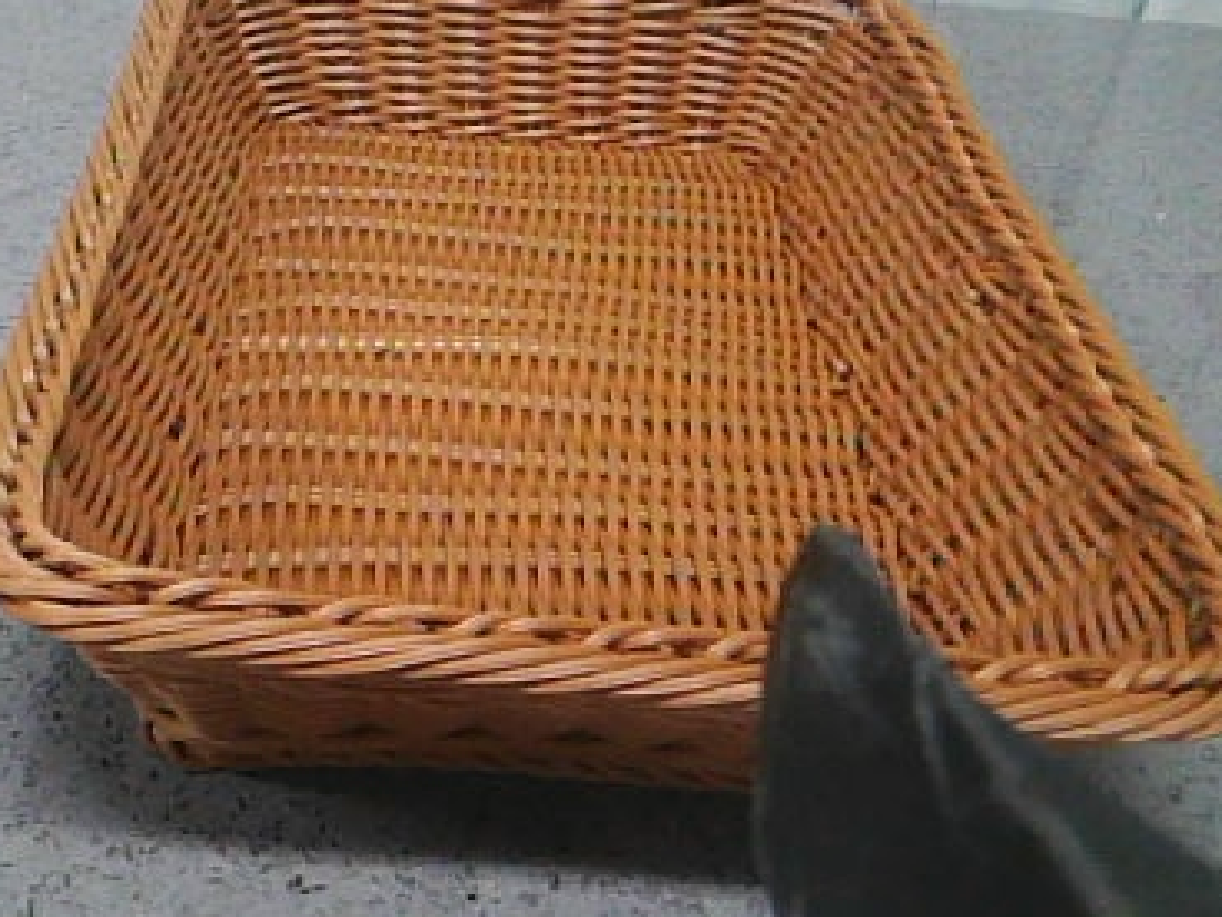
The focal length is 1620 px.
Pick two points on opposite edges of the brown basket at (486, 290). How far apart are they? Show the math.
Physical span ≈ 24.2 cm
Edge pixels: (10, 339), (1139, 383)
Apparent span = √((1139 - 10)² + (383 - 339)²) = 1130 px
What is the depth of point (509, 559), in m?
0.38
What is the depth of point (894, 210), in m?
0.46
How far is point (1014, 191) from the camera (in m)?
0.43
